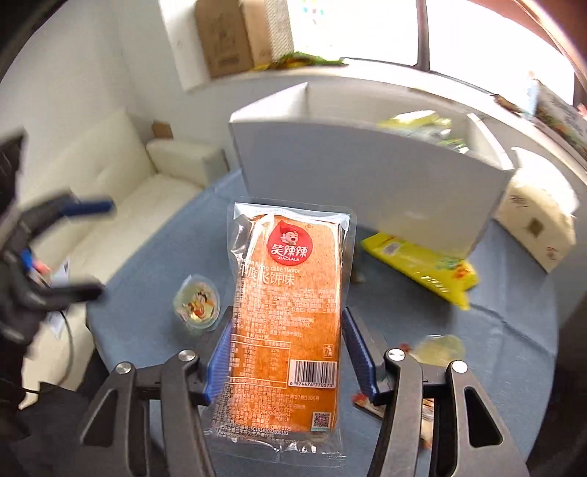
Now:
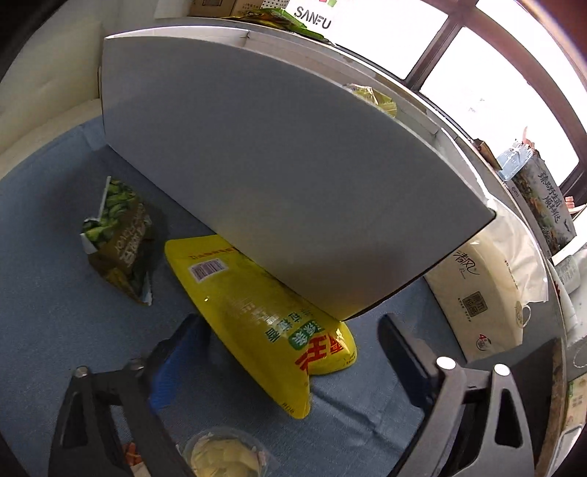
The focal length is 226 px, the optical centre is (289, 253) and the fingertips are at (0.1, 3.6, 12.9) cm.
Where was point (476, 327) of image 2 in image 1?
[543, 244]
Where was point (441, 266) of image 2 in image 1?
[503, 210]
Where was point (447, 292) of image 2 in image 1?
[515, 226]
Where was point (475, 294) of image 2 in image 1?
[532, 220]
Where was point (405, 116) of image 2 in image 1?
[441, 115]
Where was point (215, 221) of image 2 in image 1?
[379, 223]
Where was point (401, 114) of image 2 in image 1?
[439, 115]
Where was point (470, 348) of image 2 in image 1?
[545, 261]
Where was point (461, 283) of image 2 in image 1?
[520, 216]
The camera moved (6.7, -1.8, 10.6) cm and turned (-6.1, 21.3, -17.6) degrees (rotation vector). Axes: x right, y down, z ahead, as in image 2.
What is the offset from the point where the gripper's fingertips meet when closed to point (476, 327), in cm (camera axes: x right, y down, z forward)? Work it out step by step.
In image 1: (543, 244)
Lens distortion: too large to triangulate
Depth by eye ≈ 16.2 cm
Right of the camera ≈ 19.1 cm
Down from the camera ≈ 7.6 cm
Offset = (right, down, depth) − fingertips = (19.1, 7.6, 16.2) − (0.1, 3.6, 12.9) = (19.0, 4.0, 3.3) cm
Would closing now pinch that exact spot? no
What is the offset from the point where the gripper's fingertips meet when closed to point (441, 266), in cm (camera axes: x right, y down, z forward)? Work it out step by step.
In image 1: (503, 210)
Lens distortion: too large to triangulate
Depth by eye ≈ 19.1 cm
Right of the camera ≈ 15.4 cm
Down from the camera ≈ 1.3 cm
Offset = (right, down, depth) − fingertips = (15.4, 1.3, 19.1) − (0.1, 3.6, 12.9) = (15.3, -2.3, 6.2) cm
Would closing now pinch that exact spot? no
